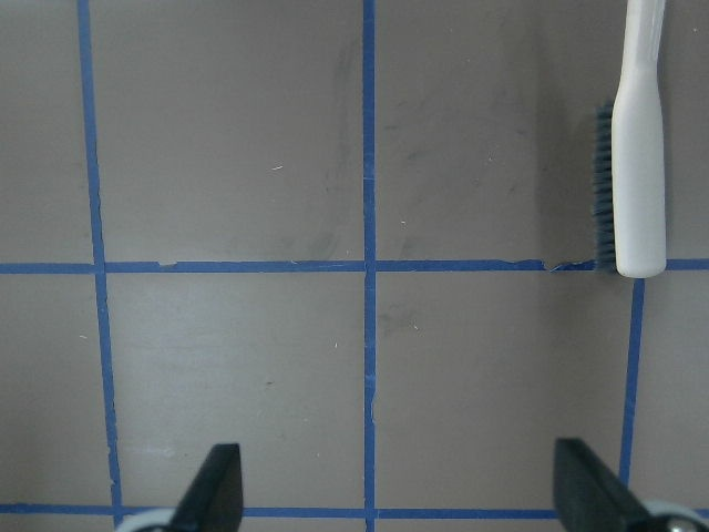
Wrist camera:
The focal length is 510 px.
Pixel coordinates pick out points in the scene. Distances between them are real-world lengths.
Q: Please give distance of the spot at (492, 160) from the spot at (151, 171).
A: ~29.9cm.
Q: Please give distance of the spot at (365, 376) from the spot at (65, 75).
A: ~37.4cm.
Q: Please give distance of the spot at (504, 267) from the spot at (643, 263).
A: ~10.9cm.
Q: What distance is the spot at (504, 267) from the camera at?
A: ~45.8cm.
